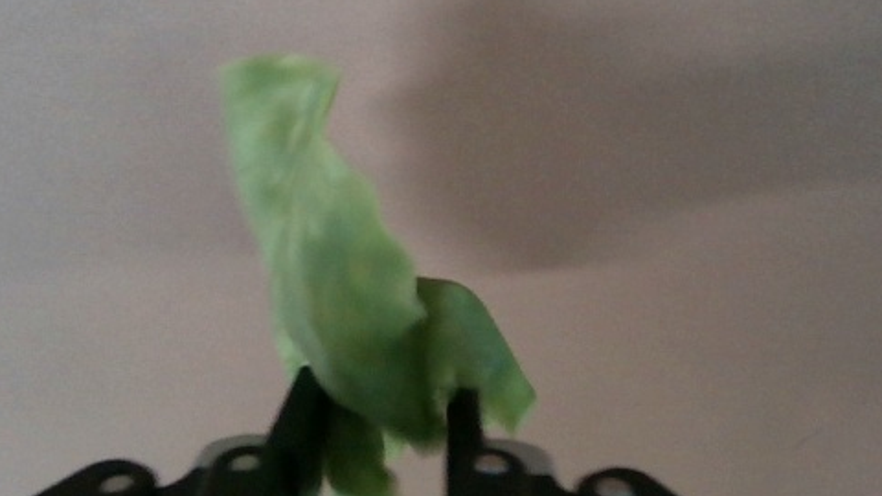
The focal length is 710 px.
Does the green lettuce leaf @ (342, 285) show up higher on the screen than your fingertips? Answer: Yes
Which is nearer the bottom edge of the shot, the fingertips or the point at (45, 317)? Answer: The fingertips
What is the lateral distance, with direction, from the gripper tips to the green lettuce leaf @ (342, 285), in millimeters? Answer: Left: 8 millimeters
